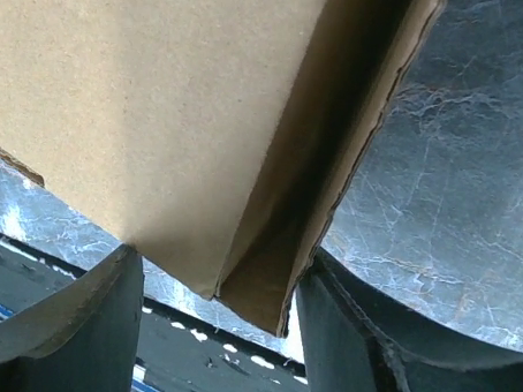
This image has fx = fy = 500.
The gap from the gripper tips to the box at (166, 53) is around seven centimetres.
